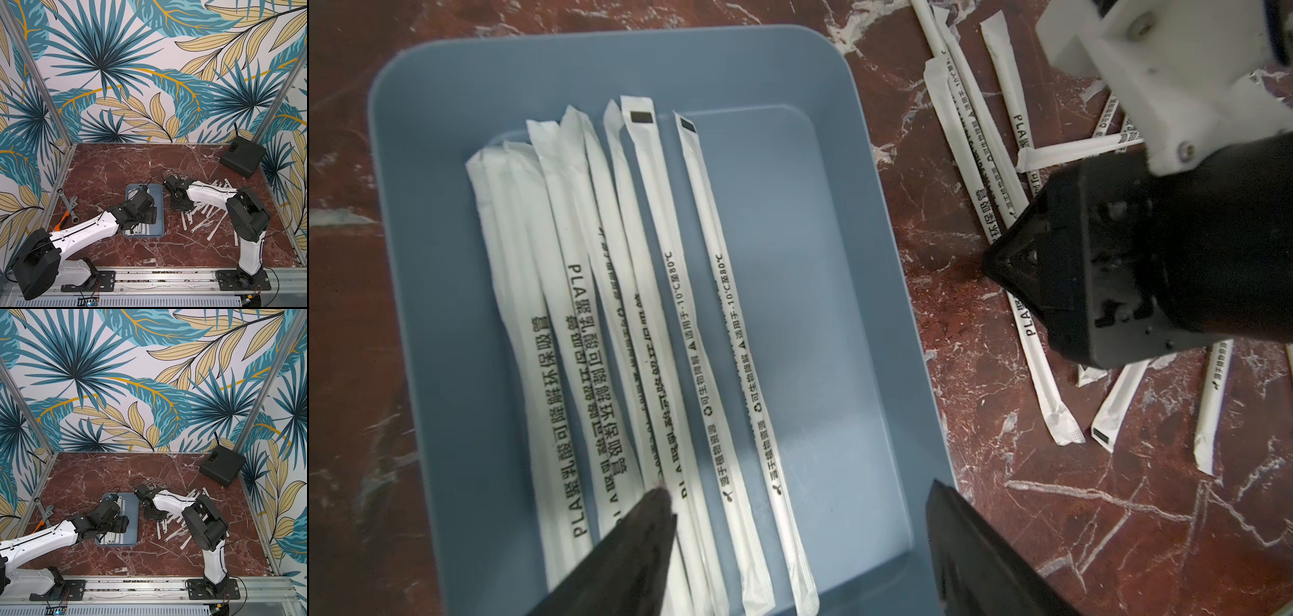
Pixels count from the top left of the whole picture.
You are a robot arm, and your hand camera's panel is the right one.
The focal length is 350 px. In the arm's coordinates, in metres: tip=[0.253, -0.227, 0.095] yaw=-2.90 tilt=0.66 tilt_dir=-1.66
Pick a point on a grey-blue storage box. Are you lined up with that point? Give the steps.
Grey-blue storage box: at (868, 214)
Going straight down, the gripper lands at: (762, 442)
Gap right in the picture ≈ 0.051 m
Gap up in the picture ≈ 0.105 m
Picture right, in the arm's axes = (cos(yaw), sin(yaw)) = (cos(-2.90), sin(-2.90)) = (-0.971, -0.239)
Picture up, in the arm's axes = (-sin(yaw), cos(yaw)) = (0.239, -0.971)
Move = gap right × picture right + gap up × picture up = 0.051 × (-0.971, -0.239) + 0.105 × (0.239, -0.971) = (-0.024, -0.114) m
New position = tip + move = (0.253, -0.227) + (-0.024, -0.114) = (0.229, -0.341) m
Length of the move = √((-0.024)² + (-0.114)²) = 0.116 m
Lined up (within 0.02 m)? 0.116 ≥ 0.02, so no
